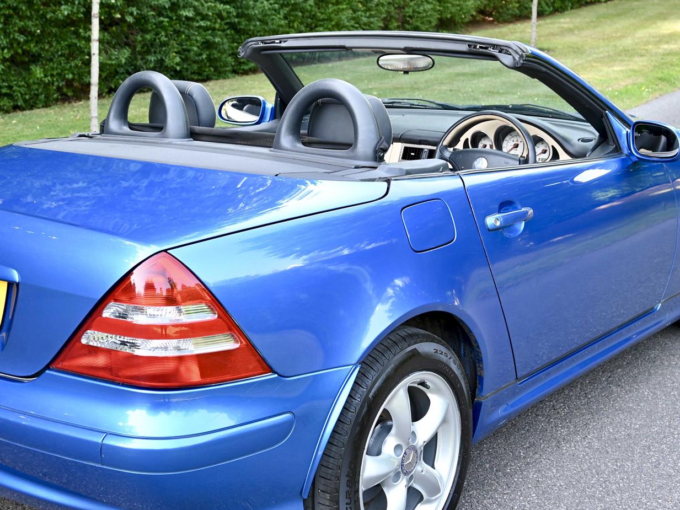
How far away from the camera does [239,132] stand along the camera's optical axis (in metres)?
3.59

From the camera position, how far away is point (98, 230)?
2333mm

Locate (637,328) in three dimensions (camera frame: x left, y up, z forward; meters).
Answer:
(-1.17, -0.29, 4.02)

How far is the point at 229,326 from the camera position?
2265 millimetres

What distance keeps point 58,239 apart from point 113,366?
35 cm

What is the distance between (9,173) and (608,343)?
7.45ft

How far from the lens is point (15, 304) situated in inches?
91.9

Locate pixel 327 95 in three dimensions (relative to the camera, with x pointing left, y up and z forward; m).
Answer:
(0.04, 0.50, 3.09)

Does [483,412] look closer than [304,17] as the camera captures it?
Yes

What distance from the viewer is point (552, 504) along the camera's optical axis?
10.6 ft

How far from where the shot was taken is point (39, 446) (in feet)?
7.48

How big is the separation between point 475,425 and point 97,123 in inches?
310

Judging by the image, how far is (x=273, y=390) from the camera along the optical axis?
233 centimetres

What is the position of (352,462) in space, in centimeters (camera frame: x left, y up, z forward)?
(-3, -53, 253)

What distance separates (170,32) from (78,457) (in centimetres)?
1229

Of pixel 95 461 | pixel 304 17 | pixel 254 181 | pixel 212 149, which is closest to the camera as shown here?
pixel 95 461

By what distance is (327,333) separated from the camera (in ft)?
7.99

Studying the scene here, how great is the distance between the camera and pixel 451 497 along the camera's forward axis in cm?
295

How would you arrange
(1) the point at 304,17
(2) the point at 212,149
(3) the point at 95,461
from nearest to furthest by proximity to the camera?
(3) the point at 95,461 < (2) the point at 212,149 < (1) the point at 304,17

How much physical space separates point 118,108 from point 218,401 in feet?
5.93

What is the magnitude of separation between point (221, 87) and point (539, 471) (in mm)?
11425

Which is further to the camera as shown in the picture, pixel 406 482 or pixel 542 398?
pixel 542 398

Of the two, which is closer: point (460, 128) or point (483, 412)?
point (483, 412)
